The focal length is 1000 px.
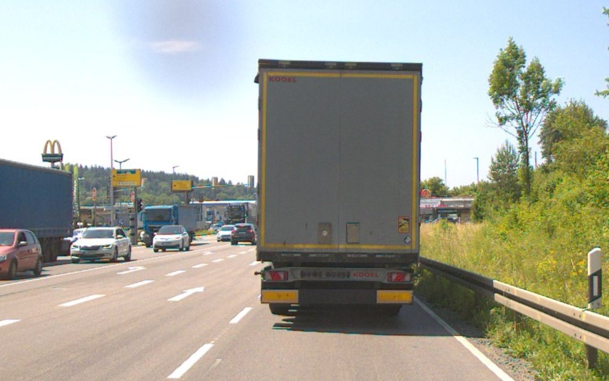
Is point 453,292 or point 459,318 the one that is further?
point 453,292

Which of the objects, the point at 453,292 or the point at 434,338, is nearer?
the point at 434,338

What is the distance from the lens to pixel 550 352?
10.7 m

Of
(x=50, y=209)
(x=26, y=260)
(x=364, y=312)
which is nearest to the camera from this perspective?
(x=364, y=312)

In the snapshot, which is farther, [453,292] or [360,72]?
[453,292]

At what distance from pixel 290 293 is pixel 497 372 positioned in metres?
5.09

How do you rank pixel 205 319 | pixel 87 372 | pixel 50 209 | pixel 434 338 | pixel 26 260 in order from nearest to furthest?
pixel 87 372 → pixel 434 338 → pixel 205 319 → pixel 26 260 → pixel 50 209

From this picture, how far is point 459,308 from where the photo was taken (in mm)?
19204

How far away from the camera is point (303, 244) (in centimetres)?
1512

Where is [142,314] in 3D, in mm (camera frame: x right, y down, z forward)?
(-2847, 2087, 17758)

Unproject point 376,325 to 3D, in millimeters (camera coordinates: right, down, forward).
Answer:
(1149, 2060, 15911)

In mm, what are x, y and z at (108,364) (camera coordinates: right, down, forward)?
(-2187, 1851, 11233)

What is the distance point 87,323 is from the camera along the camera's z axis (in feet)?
53.4

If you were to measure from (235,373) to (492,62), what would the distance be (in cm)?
3908

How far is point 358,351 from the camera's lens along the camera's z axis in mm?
12547

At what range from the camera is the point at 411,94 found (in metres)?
17.4

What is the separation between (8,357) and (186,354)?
207 cm

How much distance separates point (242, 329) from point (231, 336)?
0.96 metres

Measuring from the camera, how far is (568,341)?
11394 millimetres

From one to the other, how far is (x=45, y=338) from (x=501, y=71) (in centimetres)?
3655

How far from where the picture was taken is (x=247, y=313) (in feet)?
59.7

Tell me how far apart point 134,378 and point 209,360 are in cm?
138

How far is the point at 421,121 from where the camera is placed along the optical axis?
50.2 feet
